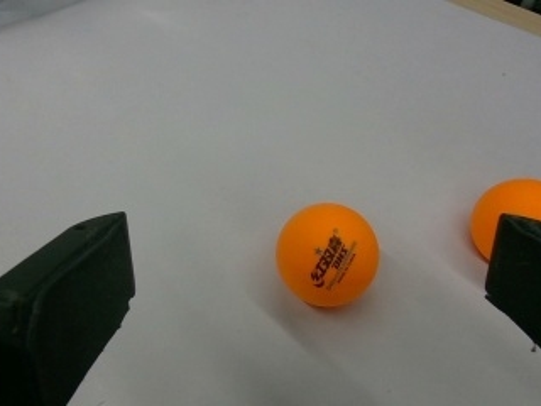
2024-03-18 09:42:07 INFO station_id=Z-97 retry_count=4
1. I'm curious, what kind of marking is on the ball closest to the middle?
Black printed lettering with the letters DHS
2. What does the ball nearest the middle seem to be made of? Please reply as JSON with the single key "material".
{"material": "plastic"}
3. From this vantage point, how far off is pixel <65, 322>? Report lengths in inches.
2.4
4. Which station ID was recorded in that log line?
Z-97
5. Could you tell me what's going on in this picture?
Two orange balls, which look like table tennis balls, rest on a plain white surface. One is near the middle with dark printing on it, and the other is at the right, partly hidden by a black gripper finger. Another black finger shows at the lower left.
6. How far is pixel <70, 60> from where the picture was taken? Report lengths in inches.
9.4
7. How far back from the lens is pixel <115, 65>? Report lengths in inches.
9.3
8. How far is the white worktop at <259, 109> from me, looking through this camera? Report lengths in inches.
8.6
